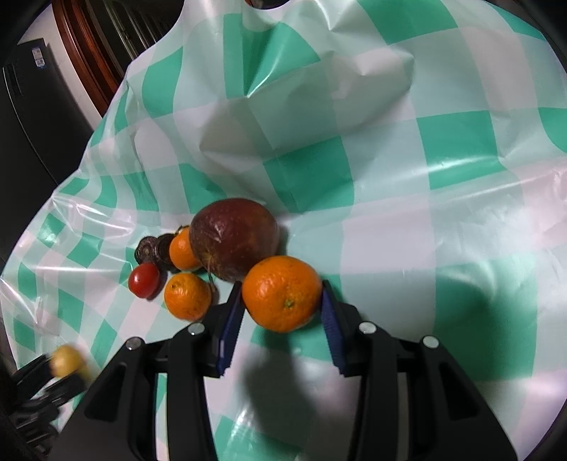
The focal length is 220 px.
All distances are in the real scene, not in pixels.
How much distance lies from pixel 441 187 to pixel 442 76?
7.4cm

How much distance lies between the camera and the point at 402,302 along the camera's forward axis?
0.096 meters

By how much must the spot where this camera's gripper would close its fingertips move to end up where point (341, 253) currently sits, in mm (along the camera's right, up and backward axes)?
(34, 24, -4)

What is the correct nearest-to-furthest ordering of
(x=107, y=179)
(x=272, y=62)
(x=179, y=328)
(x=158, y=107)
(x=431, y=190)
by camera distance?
(x=272, y=62) < (x=431, y=190) < (x=158, y=107) < (x=179, y=328) < (x=107, y=179)

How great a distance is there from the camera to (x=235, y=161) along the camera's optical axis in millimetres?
138

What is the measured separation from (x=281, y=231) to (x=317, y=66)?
0.126 metres

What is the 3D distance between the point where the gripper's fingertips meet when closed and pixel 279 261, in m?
0.032

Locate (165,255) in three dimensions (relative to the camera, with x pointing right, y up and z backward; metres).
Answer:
(-0.118, -0.022, -0.193)

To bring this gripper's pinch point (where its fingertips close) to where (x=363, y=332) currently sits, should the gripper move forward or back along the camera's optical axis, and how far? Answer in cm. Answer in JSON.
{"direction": "back", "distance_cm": 5.6}

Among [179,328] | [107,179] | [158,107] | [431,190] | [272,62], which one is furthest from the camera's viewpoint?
[107,179]

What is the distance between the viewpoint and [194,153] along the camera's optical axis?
0.140 metres

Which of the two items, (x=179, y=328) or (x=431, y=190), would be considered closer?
(x=431, y=190)

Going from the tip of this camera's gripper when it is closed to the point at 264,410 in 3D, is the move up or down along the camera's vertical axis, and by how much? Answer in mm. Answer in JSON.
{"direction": "down", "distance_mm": 67}

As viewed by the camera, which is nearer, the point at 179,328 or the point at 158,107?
the point at 158,107

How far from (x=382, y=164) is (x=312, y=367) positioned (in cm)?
13.7

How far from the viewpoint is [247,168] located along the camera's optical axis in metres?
0.143

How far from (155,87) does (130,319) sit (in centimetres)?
23.2

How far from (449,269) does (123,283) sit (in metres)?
0.331

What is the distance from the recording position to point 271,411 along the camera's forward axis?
0.096m

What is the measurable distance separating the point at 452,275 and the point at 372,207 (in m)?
0.069

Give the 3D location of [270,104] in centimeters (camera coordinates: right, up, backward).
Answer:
(-0.7, 6.9, -10.3)

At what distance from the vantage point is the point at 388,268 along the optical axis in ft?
0.352

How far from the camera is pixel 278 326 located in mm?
98

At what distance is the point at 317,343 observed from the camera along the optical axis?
11.9 cm

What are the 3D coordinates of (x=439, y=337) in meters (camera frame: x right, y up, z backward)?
(0.072, -0.048, -0.074)

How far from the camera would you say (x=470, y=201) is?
80mm

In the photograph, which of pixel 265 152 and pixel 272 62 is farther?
pixel 265 152
